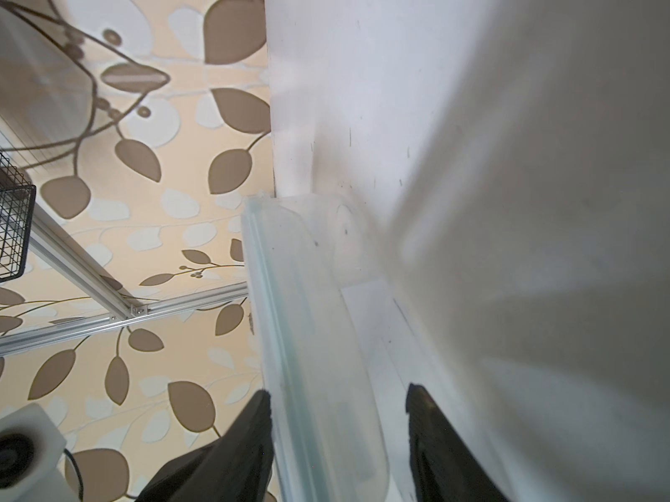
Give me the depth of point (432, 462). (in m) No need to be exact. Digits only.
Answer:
0.08
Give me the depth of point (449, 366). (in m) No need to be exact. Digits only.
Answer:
0.11
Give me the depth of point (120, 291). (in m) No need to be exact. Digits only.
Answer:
0.71
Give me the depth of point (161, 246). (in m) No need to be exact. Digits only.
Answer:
0.63
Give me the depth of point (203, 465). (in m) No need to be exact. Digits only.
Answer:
0.07
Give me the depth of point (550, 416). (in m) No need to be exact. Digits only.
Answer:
0.08
